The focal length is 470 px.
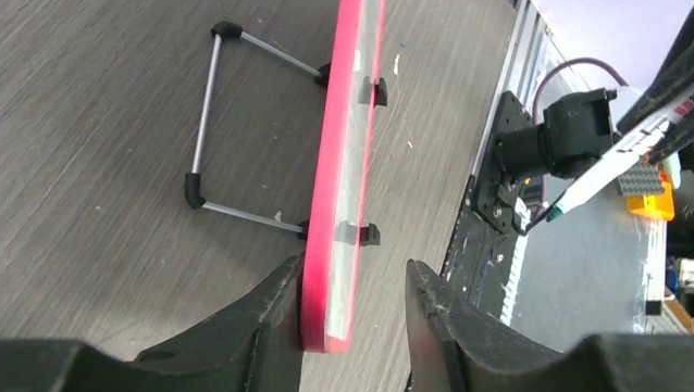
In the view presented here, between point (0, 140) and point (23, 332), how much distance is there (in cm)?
11.1

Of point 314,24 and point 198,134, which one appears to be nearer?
point 198,134

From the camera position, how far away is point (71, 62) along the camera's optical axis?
31.0 cm

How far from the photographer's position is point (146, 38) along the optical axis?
1.130 ft

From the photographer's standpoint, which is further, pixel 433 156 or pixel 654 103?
pixel 433 156

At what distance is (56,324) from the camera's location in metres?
0.276

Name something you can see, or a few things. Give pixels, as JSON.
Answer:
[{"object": "wire prop stand", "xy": [207, 109]}]

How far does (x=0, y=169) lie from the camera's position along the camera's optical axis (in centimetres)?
27.5

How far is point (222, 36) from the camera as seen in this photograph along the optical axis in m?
0.382

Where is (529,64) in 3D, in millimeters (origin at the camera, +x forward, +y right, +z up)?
(710, 278, 200)

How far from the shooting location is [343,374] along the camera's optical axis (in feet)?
1.293

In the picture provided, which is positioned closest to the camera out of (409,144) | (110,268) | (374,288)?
(110,268)

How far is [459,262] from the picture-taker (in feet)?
1.693

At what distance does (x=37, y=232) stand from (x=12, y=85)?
0.090 meters

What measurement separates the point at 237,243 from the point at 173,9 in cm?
18.4

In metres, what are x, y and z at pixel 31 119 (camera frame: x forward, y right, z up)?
(0.290, -0.191, 0.046)

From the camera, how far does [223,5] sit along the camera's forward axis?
391mm

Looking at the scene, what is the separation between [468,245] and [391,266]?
0.126m
